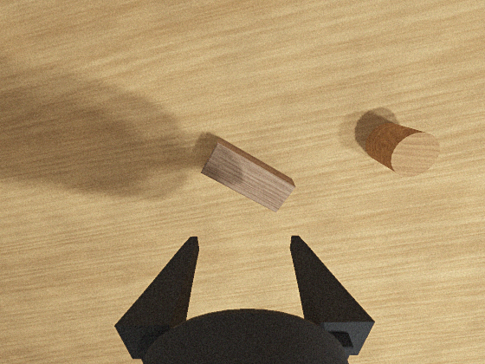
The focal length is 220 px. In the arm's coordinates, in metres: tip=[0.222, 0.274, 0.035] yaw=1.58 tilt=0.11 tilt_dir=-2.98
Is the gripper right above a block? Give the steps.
Block: pixel (248, 175)
Spot straight below the gripper: (245, 192)
Gap right in the image ≈ 0.003 m
Gap up in the image ≈ 0.017 m
Image right, in the arm's axes = (cos(yaw), sin(yaw)) = (cos(1.58), sin(1.58)) = (-0.009, 1.000)
Image up, in the arm's axes = (-sin(yaw), cos(yaw)) = (-1.000, -0.009)
Move = gap right × image right + gap up × image up = 0.003 × (-0.009, 1.000) + 0.017 × (-1.000, -0.009) = (-0.017, 0.003) m
New position = tip + move = (0.222, 0.274) + (-0.017, 0.003) = (0.205, 0.277) m
Length of the move = √((-0.017)² + 0.003²) = 0.017 m
Lined up (within 0.02 m)? 0.017 < 0.02, so yes
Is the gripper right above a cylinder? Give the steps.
Cylinder: pixel (403, 148)
Spot straight below the gripper: (245, 192)
Gap right in the image ≈ 0.123 m
Gap up in the image ≈ 0.048 m
Image right, in the arm's axes = (cos(yaw), sin(yaw)) = (cos(1.58), sin(1.58)) = (-0.009, 1.000)
Image up, in the arm's axes = (-sin(yaw), cos(yaw)) = (-1.000, -0.009)
Move = gap right × image right + gap up × image up = 0.123 × (-0.009, 1.000) + 0.048 × (-1.000, -0.009) = (-0.049, 0.123) m
New position = tip + move = (0.222, 0.274) + (-0.049, 0.123) = (0.173, 0.397) m
Length of the move = √((-0.049)² + 0.123²) = 0.132 m
Lined up (within 0.02 m)? 0.132 ≥ 0.02, so no
